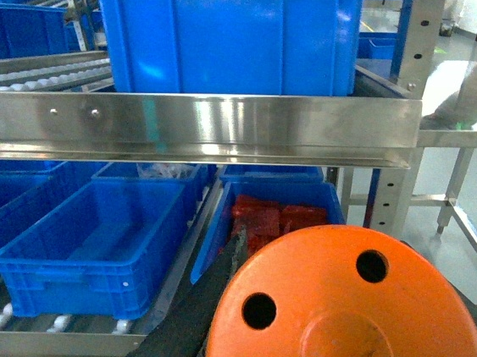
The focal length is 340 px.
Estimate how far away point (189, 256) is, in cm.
98.4
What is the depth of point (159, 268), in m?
0.89
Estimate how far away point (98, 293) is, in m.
0.76
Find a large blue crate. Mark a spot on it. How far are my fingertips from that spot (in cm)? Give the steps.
Where the fingertips would meet: at (307, 245), depth ≈ 10.1 cm
Large blue crate: at (264, 25), depth ≈ 41.1 cm
Ahead = object depth − fingertip depth = 41.1 − 10.1 = 31.0 cm
Right of the fingertips ≈ -2.4 cm
Down from the fingertips ≈ -19.6 cm
Distance = √(ahead² + right² + down²) = √(31.0² + (-2.4)² + (-19.6)²) = 36.8 cm
